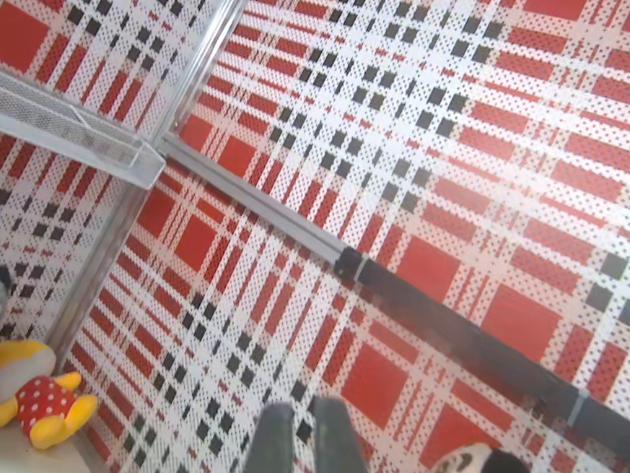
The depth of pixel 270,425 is 9 centimetres.
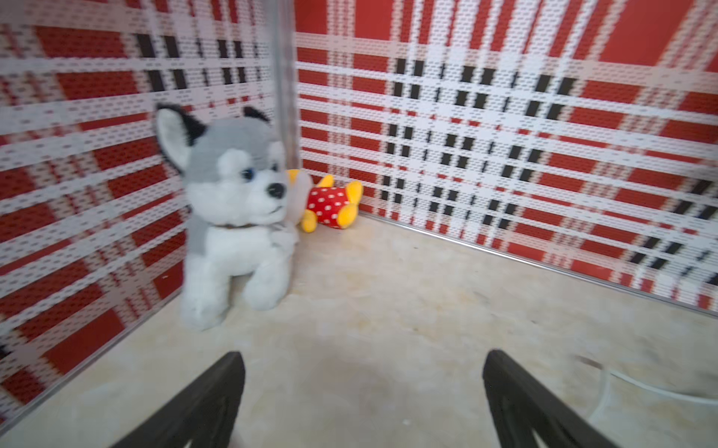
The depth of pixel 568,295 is 41 centimetres.
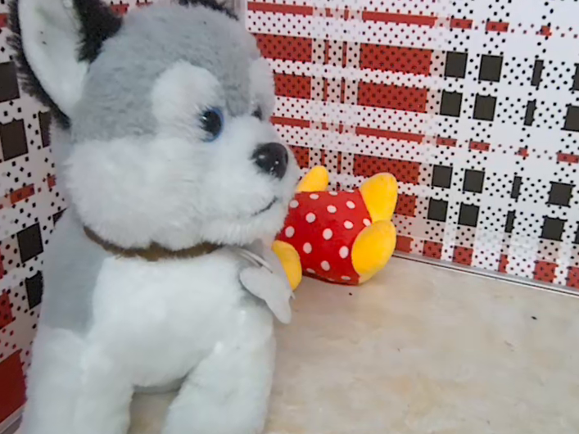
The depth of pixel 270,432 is 33 centimetres.
